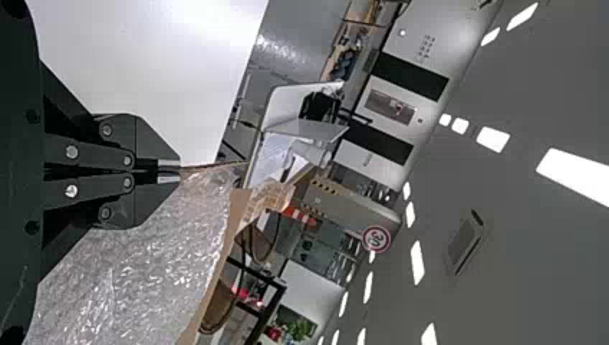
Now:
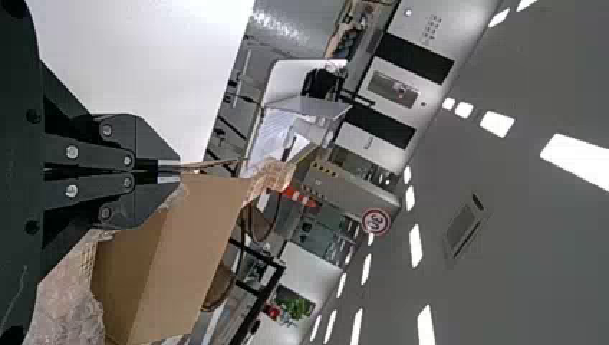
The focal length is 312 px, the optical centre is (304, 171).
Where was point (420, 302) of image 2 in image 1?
[423, 320]
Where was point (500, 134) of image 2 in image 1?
[497, 149]
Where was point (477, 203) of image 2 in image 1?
[477, 219]
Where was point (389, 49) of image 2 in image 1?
[385, 68]
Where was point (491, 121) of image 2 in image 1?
[488, 137]
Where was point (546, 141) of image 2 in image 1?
[541, 156]
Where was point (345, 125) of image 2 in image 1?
[343, 143]
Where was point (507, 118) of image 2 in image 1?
[503, 134]
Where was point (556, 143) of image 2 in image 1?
[551, 157]
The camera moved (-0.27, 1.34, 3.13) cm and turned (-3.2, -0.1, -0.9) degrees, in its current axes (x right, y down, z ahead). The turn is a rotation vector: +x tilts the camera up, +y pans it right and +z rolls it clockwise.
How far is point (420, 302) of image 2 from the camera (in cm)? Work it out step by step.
In image 1: (423, 320)
Lens distortion: small
Corrected for the turn = (423, 320) rotated by (3.2, 0.1, 0.9) degrees = (419, 301)
Shift in x = 419 − 420 = -1 px, too small to triangulate
Depth ≈ 428.6 cm
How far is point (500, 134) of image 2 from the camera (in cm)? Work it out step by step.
In image 1: (497, 149)
Lens distortion: small
Corrected for the turn = (497, 149) rotated by (3.2, 0.1, 0.9) degrees = (499, 134)
Shift in x = 499 − 500 = -1 px, too small to triangulate
Depth ≈ 441.2 cm
